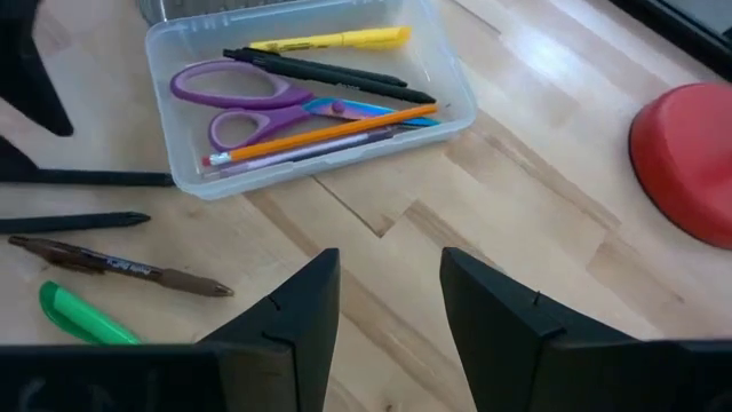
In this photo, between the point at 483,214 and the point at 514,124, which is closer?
the point at 483,214

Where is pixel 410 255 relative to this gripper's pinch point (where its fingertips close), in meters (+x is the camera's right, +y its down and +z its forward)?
(0.021, 0.016, 0.156)

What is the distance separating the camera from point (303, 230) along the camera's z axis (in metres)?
0.26

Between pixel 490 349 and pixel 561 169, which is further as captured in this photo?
pixel 561 169

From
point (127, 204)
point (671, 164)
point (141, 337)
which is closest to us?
point (141, 337)

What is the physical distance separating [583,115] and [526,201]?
0.11 metres

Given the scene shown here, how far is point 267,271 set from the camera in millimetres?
251

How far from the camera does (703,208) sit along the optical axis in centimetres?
27.8

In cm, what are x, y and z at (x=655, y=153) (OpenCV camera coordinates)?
(23.3, -4.2, 29.5)

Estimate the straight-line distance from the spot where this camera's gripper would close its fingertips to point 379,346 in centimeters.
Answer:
15.3

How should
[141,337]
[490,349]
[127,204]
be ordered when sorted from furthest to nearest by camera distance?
[127,204] > [141,337] > [490,349]

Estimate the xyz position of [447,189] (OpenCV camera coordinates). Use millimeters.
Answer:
(63, -13, 286)

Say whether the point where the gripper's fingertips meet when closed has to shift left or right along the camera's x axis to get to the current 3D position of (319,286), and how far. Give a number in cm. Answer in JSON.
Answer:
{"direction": "left", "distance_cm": 2.0}

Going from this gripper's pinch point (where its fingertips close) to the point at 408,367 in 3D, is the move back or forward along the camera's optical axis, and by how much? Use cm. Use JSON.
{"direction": "forward", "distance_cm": 13.2}

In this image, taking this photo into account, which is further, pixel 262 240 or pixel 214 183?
pixel 262 240

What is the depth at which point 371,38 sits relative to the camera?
31.0 cm

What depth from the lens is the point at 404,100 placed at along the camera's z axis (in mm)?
303

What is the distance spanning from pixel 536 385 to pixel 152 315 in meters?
0.24

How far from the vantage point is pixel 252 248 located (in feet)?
0.84

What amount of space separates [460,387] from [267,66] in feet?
0.87

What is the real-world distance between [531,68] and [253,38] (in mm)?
244

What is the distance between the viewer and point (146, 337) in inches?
9.03

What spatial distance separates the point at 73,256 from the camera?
0.769 feet

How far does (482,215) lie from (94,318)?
0.870 ft

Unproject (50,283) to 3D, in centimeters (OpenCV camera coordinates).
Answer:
(-19.3, 4.7, 22.6)

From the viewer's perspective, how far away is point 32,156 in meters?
0.26

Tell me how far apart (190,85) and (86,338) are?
0.18m
